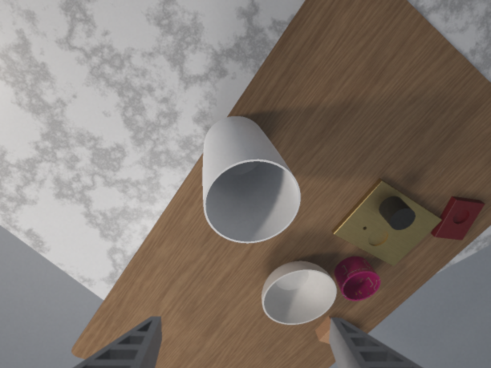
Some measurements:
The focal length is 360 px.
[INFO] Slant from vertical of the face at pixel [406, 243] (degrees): 90
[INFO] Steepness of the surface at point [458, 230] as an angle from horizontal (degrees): 0
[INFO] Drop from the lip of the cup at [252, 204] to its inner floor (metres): 0.119
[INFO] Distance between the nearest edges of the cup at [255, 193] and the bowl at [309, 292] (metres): 0.130
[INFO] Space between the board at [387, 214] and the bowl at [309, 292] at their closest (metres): 0.046
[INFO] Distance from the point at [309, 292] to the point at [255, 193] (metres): 0.217
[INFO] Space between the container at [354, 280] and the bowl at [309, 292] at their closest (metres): 0.013
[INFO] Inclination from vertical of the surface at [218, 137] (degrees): 3
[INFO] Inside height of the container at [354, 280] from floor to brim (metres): 0.025
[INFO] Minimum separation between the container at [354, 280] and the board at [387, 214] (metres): 0.012
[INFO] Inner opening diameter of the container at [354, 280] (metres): 0.050
